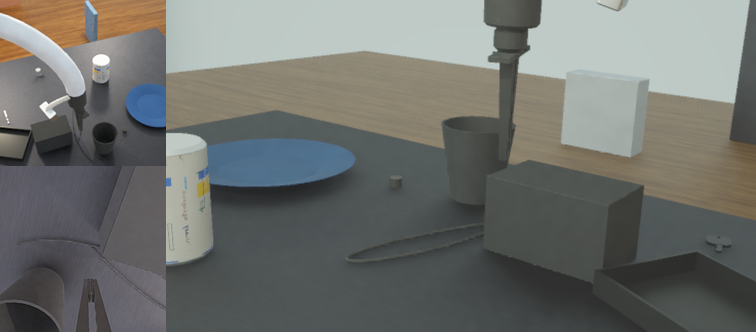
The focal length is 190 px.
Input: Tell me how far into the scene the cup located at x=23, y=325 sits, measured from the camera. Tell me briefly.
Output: 10.1 inches.
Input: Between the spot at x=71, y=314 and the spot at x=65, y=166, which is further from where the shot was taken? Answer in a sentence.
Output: The spot at x=71, y=314 is farther.
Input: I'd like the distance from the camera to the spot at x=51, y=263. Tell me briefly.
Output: Somewhere near 10.5 inches.
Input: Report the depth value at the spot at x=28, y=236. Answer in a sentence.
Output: It's roughly 10.0 inches from the lens.
